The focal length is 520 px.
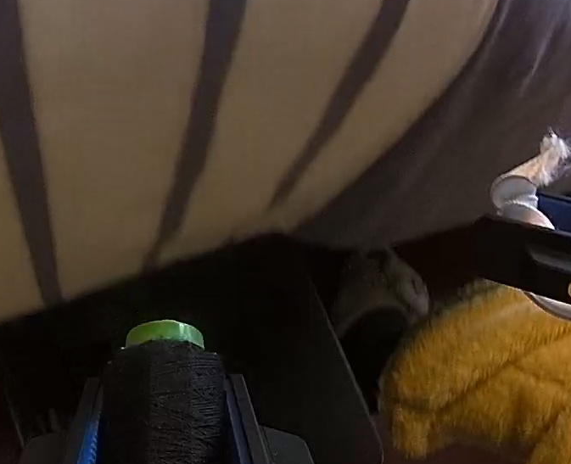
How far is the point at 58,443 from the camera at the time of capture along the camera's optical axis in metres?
0.09

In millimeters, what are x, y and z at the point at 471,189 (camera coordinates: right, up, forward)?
(114, 26, 305)

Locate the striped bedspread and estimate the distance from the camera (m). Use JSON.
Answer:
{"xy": [80, 13], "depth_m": 0.100}

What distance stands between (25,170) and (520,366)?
0.36m

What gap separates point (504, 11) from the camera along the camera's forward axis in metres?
0.16

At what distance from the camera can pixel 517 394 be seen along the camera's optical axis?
1.180 ft

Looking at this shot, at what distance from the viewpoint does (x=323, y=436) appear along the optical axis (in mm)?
291

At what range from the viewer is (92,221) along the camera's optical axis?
0.18 metres

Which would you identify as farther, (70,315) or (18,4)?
(70,315)

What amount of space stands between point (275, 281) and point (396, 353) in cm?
17.7

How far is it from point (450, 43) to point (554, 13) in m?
0.06

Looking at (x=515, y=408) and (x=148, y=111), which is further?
(x=515, y=408)

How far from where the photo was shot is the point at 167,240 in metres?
0.23

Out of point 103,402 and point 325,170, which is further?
point 325,170

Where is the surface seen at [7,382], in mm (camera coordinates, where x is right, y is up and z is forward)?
(-141, -78, 234)

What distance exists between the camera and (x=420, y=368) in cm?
40.9

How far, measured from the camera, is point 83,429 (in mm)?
87

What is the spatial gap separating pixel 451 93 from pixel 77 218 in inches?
5.77
